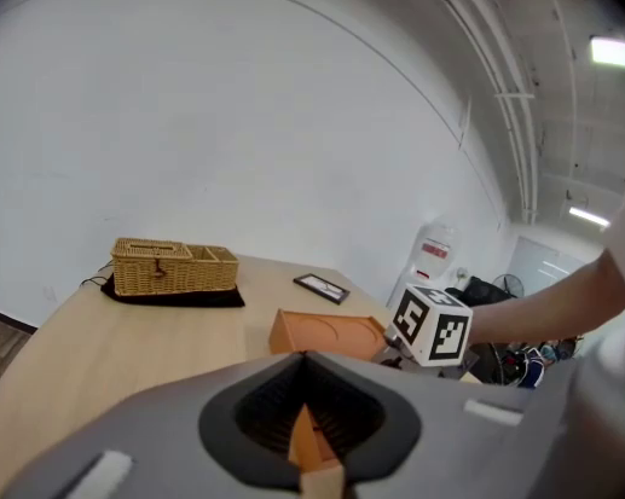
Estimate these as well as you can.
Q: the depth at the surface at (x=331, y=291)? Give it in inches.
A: Roughly 27.6 in
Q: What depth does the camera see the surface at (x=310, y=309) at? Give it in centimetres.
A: Roughly 52.8 cm
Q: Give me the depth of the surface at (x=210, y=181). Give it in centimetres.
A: Roughly 67.7 cm
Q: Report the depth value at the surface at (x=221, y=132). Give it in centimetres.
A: Roughly 63.6 cm
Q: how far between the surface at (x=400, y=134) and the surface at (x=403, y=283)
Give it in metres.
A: Roughly 1.082 m
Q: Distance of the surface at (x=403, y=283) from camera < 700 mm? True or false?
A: False
